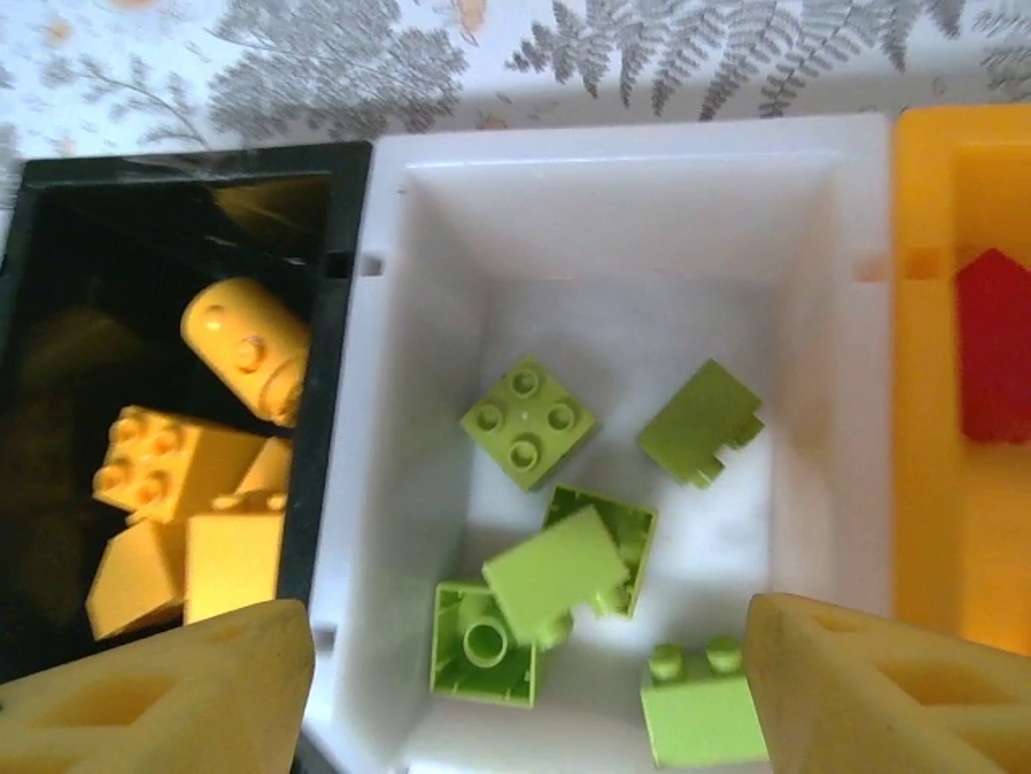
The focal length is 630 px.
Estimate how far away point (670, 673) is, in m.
0.17
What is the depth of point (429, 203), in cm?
16.9
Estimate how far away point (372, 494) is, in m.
0.15
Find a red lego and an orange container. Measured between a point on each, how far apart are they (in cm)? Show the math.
Red lego: at (991, 347), depth ≈ 15.7 cm
Orange container: at (951, 484), depth ≈ 11.7 cm
Offset across the image ≈ 4.8 cm
Depth offset = 15.7 − 11.7 = 4.0 cm
Distance = √(offset across the image² + depth offset²) = √(4.8² + 4.0²) = 6.2 cm
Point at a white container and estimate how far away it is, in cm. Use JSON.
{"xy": [621, 153], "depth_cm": 14.5}
